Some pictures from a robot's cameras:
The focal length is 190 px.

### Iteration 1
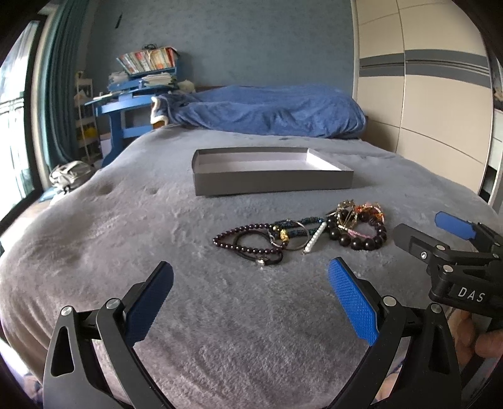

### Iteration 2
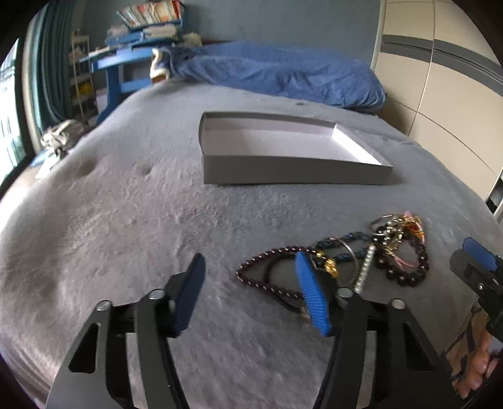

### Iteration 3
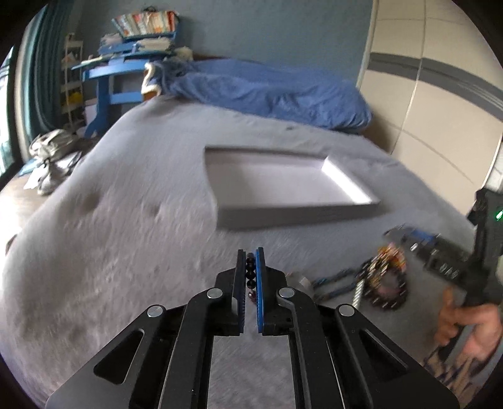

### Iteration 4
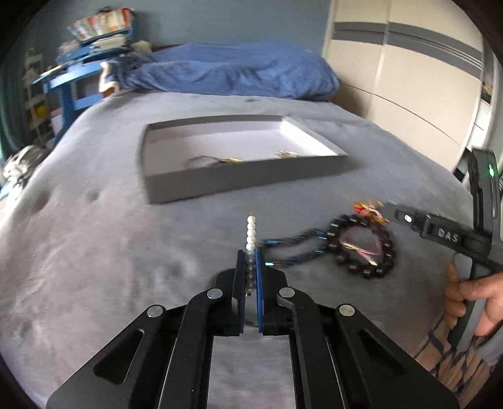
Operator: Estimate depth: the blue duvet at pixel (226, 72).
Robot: approx. 849 millimeters
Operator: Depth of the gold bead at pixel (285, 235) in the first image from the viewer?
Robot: approx. 197 millimeters
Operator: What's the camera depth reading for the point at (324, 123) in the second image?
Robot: approx. 377 millimeters
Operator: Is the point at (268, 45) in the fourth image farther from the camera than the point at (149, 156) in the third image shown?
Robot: yes
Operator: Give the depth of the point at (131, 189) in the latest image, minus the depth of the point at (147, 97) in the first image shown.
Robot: -989 millimeters
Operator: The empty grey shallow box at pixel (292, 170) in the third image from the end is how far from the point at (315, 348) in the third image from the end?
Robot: approx. 178 millimeters
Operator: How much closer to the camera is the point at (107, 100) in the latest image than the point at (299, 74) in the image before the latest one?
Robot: 553 millimeters
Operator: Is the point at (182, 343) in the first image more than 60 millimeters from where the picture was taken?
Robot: yes
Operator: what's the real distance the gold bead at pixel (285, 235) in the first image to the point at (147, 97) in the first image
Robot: approx. 1602 millimeters
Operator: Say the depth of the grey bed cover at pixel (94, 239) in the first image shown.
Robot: approx. 177 millimeters
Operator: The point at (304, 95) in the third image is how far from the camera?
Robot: approx. 1015 millimeters
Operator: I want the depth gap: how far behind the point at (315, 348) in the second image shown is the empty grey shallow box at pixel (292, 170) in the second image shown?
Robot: approx. 120 millimeters
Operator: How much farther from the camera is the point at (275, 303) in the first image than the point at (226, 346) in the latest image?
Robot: 31 millimeters
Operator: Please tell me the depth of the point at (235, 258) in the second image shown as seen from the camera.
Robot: approx. 146 millimeters
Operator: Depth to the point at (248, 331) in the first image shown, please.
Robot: approx. 109 millimeters
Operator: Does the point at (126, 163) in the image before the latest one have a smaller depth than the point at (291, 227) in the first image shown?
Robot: no
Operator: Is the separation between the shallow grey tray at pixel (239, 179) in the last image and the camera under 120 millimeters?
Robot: no
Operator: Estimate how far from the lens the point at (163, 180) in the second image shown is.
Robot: approx. 211 millimeters
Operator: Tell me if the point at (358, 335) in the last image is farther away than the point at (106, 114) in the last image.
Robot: no
